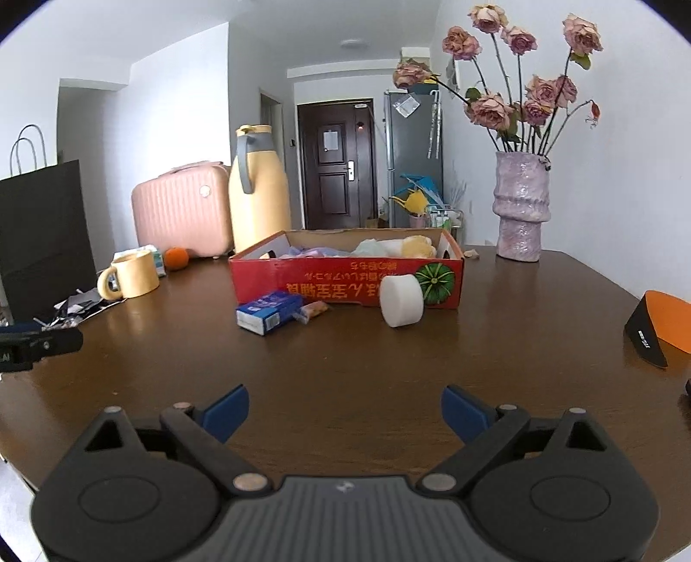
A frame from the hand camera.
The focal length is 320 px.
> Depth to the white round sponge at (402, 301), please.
Its depth is about 13.4 in.
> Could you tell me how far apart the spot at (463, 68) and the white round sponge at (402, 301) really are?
Around 81.7 in, point to point.
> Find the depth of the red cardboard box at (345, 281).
16.3 in or so.
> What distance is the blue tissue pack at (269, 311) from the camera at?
I'd say 14.6 in.
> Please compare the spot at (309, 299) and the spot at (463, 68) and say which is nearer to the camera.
The spot at (309, 299), it seems.
